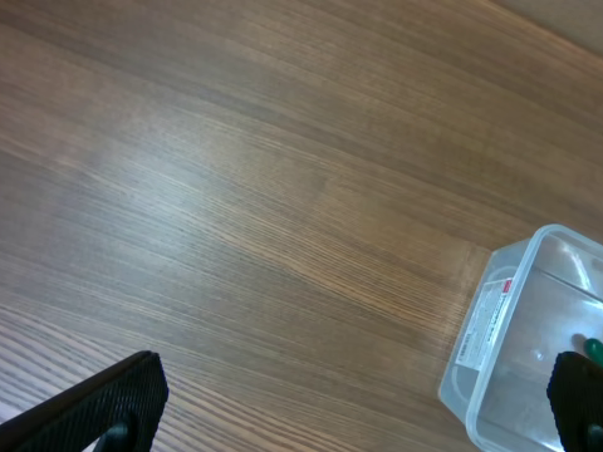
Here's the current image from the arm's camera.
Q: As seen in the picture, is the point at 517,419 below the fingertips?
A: Yes.
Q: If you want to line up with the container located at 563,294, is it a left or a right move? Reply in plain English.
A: Relative to my fingers, the container located at 563,294 is on my right.
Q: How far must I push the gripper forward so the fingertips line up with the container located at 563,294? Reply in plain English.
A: The approach depth from the fingertips to the container located at 563,294 is about 28.3 centimetres.
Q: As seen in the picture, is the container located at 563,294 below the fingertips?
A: No.
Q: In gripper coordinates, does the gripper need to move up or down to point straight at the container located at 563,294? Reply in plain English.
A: For pointing at the container located at 563,294, the required vertical shift in the gripper's frame is down.
